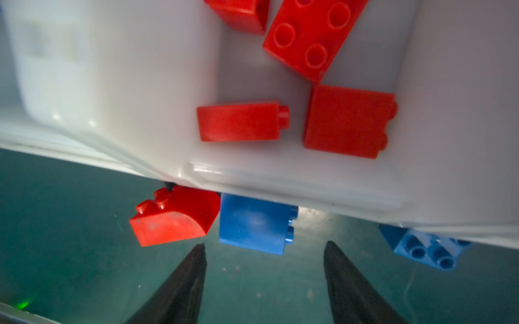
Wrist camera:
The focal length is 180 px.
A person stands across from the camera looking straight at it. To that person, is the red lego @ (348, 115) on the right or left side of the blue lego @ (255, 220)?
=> Left.
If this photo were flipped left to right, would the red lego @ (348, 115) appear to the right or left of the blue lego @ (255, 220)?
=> Left.
